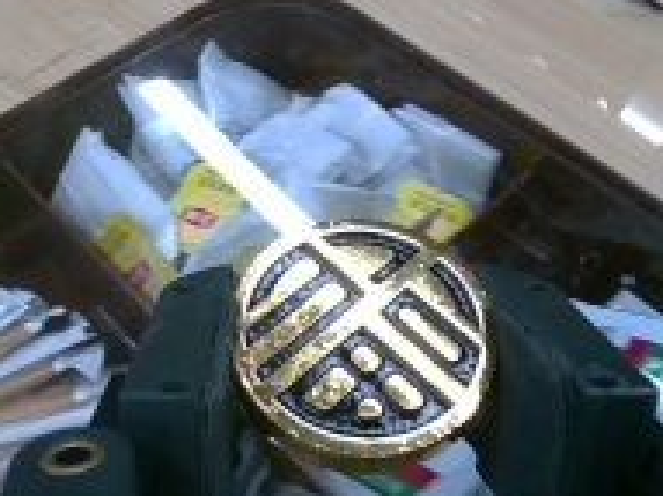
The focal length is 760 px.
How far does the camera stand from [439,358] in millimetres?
91

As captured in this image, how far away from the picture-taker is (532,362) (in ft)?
0.270

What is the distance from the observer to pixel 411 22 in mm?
371

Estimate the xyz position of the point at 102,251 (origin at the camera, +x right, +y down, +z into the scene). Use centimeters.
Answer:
(-6.9, 0.1, 22.3)

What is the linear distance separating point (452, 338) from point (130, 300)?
13.8 cm

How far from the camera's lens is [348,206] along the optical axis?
9.21 inches

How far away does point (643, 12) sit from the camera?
15.00 inches

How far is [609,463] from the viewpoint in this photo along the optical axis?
0.075 metres

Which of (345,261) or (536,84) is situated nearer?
(345,261)

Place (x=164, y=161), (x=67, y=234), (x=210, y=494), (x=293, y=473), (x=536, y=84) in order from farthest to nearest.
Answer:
1. (x=536, y=84)
2. (x=164, y=161)
3. (x=67, y=234)
4. (x=293, y=473)
5. (x=210, y=494)

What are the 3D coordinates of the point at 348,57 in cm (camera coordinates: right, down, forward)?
(0.6, -6.9, 27.7)

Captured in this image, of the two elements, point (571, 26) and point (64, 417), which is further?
point (571, 26)

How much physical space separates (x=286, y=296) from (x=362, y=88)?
0.632 ft

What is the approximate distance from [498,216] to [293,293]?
0.154m

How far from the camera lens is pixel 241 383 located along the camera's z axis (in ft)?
0.292

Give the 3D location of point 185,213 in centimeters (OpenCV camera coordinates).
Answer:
(-4.7, -1.1, 24.0)

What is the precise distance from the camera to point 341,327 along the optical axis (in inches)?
3.69

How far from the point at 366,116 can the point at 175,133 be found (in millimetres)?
65

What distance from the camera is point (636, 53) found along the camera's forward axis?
14.25 inches

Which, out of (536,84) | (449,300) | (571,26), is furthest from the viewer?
(571,26)

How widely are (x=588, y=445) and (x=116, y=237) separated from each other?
0.614 feet

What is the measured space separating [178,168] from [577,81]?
196 millimetres
